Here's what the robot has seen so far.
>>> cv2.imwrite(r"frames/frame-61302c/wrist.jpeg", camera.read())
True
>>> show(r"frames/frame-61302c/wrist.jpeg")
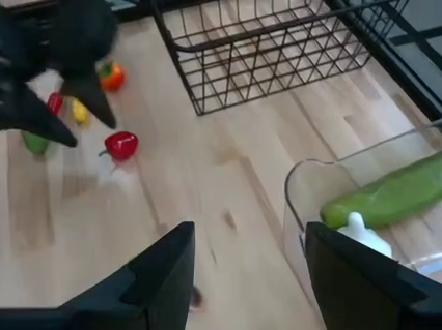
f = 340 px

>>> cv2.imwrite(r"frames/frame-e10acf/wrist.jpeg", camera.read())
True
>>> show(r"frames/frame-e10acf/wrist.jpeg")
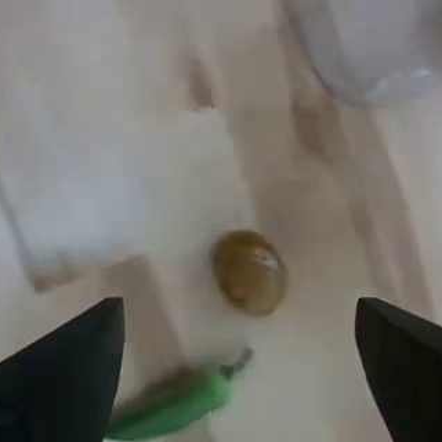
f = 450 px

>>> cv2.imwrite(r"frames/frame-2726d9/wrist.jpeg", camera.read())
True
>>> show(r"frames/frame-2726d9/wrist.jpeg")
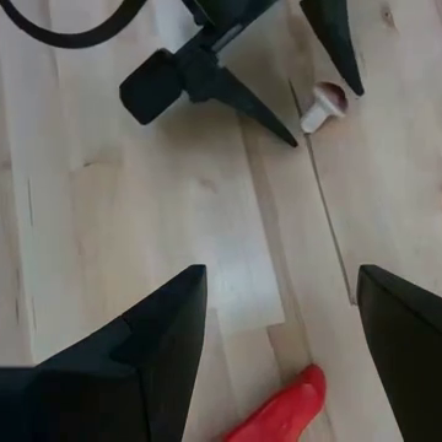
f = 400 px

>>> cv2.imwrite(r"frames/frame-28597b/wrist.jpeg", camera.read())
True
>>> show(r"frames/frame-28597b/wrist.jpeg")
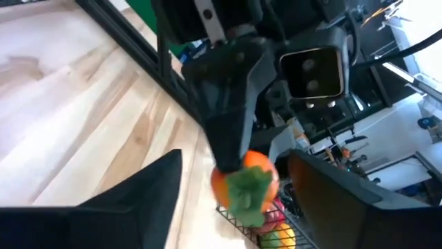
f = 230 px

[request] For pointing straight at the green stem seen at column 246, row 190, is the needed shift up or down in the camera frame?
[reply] down
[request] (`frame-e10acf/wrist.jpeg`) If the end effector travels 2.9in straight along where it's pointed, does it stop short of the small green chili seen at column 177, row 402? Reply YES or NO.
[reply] NO
